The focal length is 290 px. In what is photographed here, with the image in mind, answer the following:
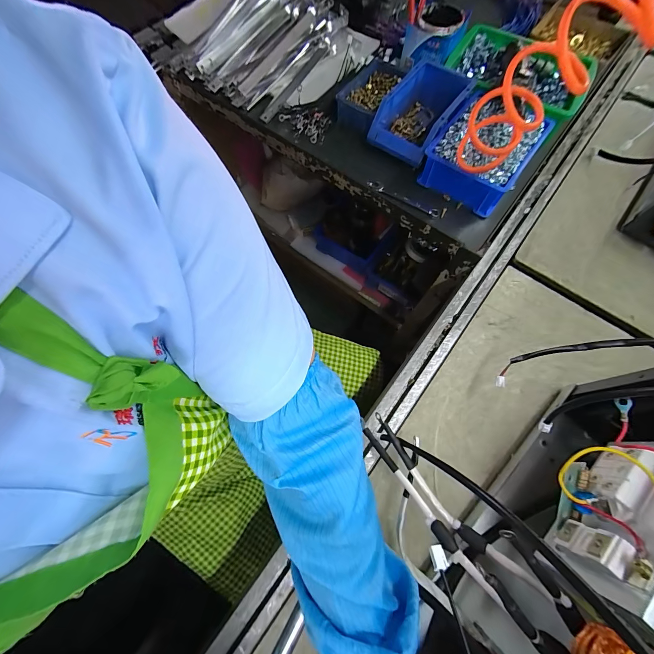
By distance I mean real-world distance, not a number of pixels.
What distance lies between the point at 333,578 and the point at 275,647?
0.621ft

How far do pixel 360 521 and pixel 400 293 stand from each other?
693 millimetres

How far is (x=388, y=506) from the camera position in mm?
375

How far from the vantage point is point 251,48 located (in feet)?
2.117

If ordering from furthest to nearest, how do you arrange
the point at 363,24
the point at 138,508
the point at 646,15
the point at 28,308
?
the point at 363,24 > the point at 646,15 > the point at 138,508 > the point at 28,308

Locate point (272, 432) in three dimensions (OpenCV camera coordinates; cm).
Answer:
(-4.1, 7.9, 22.1)

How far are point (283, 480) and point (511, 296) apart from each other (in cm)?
44.5

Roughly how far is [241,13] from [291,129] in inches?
12.28

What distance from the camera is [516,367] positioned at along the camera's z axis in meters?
0.430

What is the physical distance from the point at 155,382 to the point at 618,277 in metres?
0.665

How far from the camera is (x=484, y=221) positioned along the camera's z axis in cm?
50.6

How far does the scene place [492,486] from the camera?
1.227ft

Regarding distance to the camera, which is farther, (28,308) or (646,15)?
(646,15)

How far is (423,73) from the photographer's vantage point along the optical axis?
539 mm

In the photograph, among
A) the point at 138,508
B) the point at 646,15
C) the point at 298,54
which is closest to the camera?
the point at 138,508

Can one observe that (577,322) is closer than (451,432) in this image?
No

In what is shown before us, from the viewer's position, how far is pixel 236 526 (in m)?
0.499

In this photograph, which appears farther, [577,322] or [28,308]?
[577,322]

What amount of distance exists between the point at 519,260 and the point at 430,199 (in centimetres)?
18.6

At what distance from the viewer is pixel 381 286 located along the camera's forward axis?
0.891 m

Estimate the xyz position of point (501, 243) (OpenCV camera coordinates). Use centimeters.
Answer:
(30.3, -14.5, 51.2)

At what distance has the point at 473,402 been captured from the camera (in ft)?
1.369

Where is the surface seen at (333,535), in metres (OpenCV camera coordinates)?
(0.005, 0.166, 0.235)
